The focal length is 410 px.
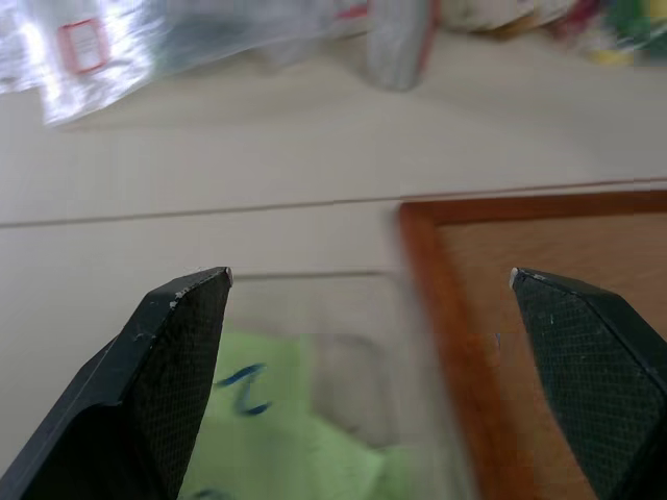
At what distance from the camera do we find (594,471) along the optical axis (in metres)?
0.071

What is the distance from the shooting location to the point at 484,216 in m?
0.240

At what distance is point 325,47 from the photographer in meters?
0.372

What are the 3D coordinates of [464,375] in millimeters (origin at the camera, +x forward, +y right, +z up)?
(182, 59, -55)

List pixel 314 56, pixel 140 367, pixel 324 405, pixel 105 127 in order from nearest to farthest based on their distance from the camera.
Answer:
pixel 140 367
pixel 324 405
pixel 105 127
pixel 314 56

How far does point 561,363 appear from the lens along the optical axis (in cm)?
8.1

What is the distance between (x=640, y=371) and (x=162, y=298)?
0.079m

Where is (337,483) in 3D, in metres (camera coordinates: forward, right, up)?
(0.149, 0.002, -0.085)

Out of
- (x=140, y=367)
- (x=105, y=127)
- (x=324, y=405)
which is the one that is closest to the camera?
(x=140, y=367)

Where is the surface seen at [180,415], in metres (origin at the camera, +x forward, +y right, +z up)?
(0.072, -0.026, -0.029)

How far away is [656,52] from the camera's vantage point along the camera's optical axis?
37.2 cm

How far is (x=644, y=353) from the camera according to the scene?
0.063 meters

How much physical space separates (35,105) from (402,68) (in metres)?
0.280

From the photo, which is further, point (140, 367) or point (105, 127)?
point (105, 127)

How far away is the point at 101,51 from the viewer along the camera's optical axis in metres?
0.317

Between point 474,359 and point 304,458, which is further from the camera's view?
point 474,359

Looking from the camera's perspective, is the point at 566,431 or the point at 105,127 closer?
the point at 566,431

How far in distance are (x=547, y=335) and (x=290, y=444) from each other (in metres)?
0.108

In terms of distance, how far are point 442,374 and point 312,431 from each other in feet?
0.213

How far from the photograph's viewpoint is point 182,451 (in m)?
0.072

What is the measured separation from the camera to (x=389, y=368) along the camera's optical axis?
0.185 metres

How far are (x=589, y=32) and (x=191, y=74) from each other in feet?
1.188

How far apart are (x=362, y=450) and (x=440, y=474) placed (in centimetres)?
3.3
